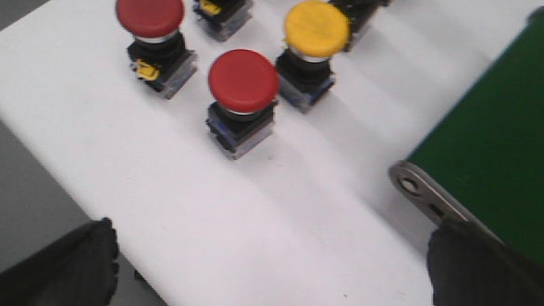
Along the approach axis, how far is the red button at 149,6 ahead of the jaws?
6.8 in
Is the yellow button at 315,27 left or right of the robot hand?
Right
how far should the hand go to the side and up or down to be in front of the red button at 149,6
Left: 2.7 in; up: 2.2 in
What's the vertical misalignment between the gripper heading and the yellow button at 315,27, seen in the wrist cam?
Up: 1.8 in
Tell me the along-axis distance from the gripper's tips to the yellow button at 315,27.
6.8 in
